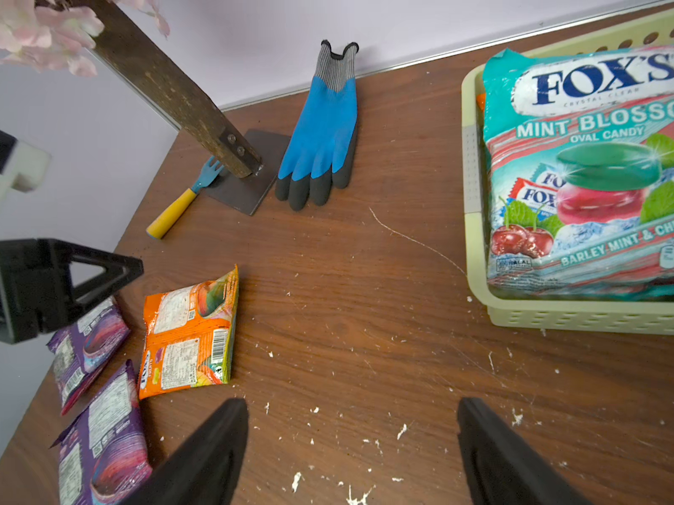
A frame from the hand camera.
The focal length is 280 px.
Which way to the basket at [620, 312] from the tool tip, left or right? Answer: Right.
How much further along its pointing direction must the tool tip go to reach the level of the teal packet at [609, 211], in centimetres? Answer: Approximately 10.7 centimetres.
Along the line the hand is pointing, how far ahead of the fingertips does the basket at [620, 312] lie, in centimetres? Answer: Approximately 7.7 centimetres.
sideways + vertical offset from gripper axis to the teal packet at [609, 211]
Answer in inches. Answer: 6.5 inches right / 1.3 inches up.
